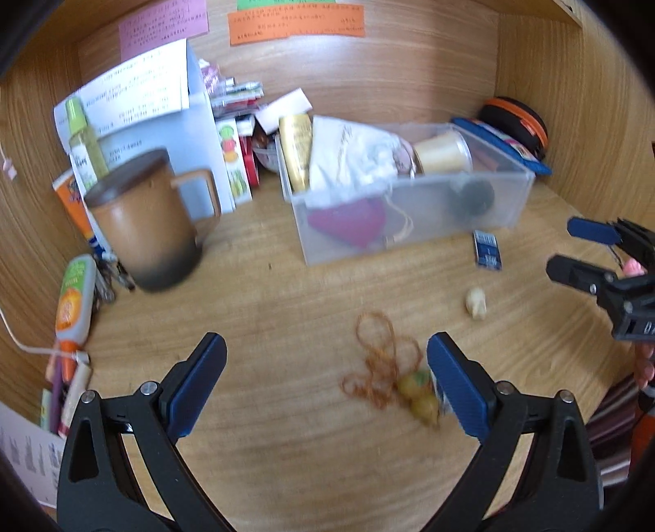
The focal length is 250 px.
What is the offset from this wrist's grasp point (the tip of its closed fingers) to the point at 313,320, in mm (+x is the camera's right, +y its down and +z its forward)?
(-10, 6, 51)

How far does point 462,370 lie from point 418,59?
0.483 meters

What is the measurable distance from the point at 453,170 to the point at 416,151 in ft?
0.167

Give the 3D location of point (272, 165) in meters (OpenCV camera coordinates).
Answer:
(-0.075, -0.135, 0.318)

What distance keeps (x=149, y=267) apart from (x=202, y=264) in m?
0.058

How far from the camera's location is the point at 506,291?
18.4 centimetres

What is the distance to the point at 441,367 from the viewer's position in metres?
0.090

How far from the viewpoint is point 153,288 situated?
0.649 ft

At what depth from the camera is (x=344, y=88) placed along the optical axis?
1.108ft

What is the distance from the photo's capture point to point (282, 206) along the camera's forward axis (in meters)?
0.293

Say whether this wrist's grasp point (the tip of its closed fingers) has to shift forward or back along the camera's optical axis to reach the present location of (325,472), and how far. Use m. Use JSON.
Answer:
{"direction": "back", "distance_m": 0.025}

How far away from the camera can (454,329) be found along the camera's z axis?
0.544 feet

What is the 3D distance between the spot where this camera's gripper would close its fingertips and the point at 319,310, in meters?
0.057

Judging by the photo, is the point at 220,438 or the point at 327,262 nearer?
the point at 220,438

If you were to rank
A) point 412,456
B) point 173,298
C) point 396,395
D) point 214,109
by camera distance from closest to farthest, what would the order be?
point 412,456, point 396,395, point 173,298, point 214,109

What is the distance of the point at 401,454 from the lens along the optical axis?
11.0cm

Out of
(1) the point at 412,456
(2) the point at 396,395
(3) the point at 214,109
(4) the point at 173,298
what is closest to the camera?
(1) the point at 412,456

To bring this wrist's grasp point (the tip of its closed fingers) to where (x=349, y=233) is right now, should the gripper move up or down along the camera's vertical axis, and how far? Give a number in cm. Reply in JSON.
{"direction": "up", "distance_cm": 6.0}

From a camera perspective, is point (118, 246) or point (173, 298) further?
point (173, 298)

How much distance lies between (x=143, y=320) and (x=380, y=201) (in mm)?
231

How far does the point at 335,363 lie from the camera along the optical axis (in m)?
0.157

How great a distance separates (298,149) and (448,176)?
0.155 m

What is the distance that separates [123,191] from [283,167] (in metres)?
0.133

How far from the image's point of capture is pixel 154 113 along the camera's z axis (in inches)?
6.27

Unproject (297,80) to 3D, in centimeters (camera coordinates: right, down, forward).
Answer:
(-4.7, -28.7, 31.1)

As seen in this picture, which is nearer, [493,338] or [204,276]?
[493,338]

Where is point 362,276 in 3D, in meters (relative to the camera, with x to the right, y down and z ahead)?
(0.029, 0.010, 0.208)
